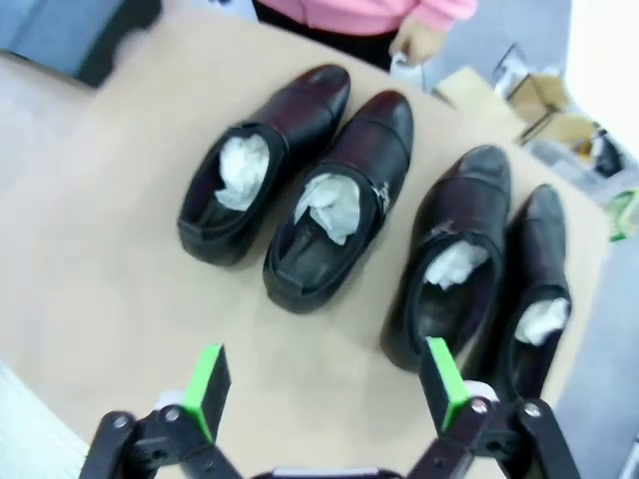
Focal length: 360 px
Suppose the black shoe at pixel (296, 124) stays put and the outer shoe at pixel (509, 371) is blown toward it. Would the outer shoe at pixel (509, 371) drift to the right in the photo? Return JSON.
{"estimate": "no"}
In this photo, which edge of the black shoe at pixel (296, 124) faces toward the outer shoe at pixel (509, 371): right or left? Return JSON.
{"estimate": "right"}
